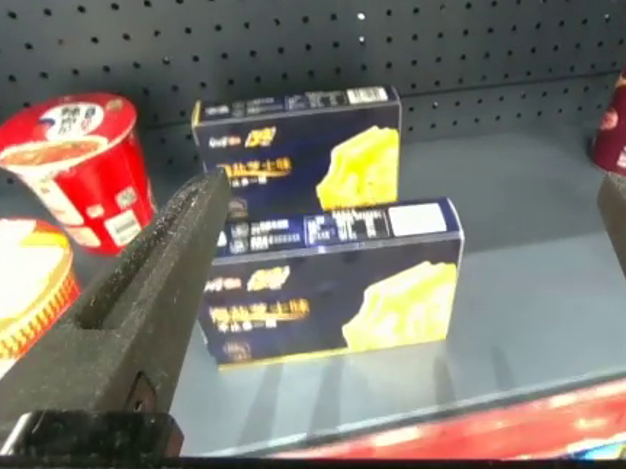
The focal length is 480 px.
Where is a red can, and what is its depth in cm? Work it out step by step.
Position in the image: (64, 144)
Endpoints: (45, 204), (135, 111)
Span in the image = sqrt((135 - 45)^2 + (204 - 111)^2) = 129 px
Actual span: about 8.9 cm
Distance from the camera = focal length * actual span / span in the image = 480 * 8.9 / 129 = 33.1 cm
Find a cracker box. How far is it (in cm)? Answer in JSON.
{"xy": [333, 280], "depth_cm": 27.6}
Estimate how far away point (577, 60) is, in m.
0.496
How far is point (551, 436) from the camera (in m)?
0.314
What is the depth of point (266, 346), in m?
0.308
